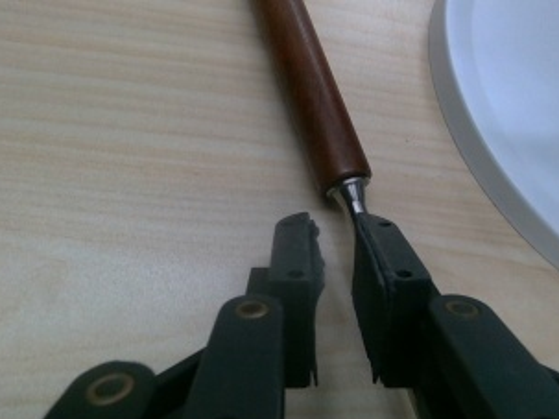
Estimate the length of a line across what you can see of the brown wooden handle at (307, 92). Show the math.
Actual size ≈ 1.6 cm
Endpoints: (289, 99), (334, 83)
Apparent size = √((334 − 289)² + (99 − 83)²) = 48 px
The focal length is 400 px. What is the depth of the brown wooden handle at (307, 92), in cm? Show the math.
Distance from the camera = focal length × actual size ÷ apparent size = 400 × 1.6 ÷ 48 = 13.3 cm
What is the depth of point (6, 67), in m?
0.133
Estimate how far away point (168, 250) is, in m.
0.122
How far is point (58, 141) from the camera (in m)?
0.127
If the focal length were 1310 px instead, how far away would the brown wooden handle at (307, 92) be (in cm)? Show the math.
Distance from the camera = focal length × actual size ÷ apparent size = 1310 × 1.6 ÷ 48 = 43.7 cm
